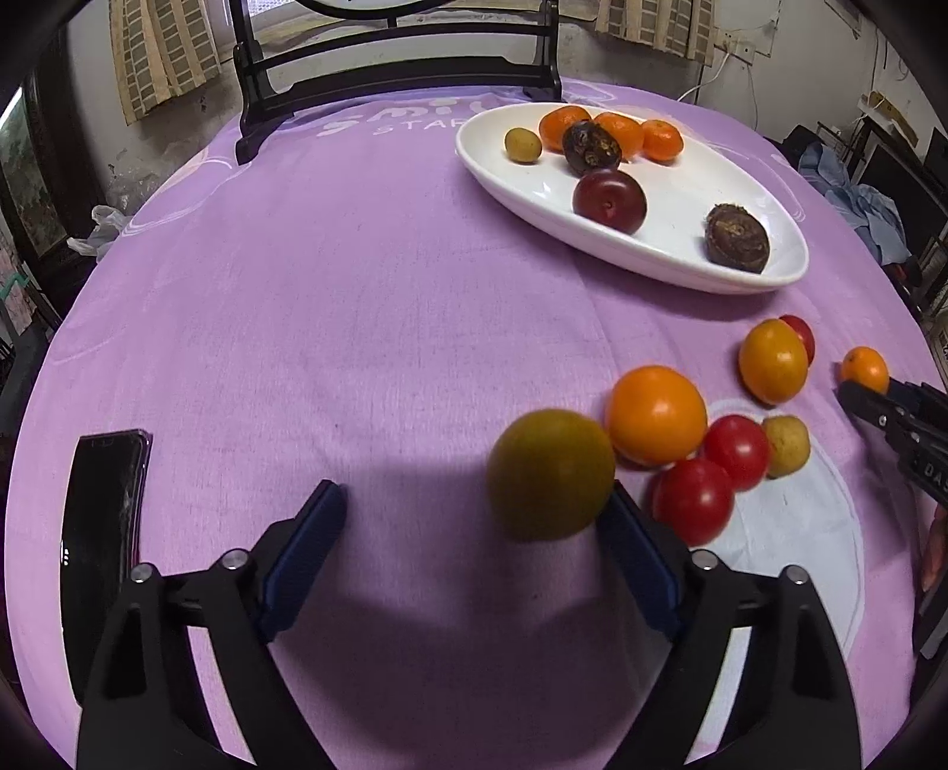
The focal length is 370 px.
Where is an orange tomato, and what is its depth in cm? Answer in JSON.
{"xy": [656, 415], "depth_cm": 10.1}
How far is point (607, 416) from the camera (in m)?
0.12
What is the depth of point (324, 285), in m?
0.16
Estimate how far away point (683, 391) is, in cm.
10.3
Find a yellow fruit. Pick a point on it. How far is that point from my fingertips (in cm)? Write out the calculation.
Where the fingertips would meet: at (467, 484), depth: about 13.1 cm
Yellow fruit: at (551, 466), depth: about 8.9 cm
Ahead = object depth - fingertip depth = 8.9 - 13.1 = -4.2 cm
Right of the fingertips: about 2.1 cm
Down from the fingertips: about -1.5 cm
Distance = sqrt(ahead^2 + right^2 + down^2) = sqrt((-4.2)^2 + 2.1^2 + (-1.5)^2) = 4.9 cm
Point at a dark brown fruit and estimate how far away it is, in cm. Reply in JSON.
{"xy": [591, 148], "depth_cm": 19.3}
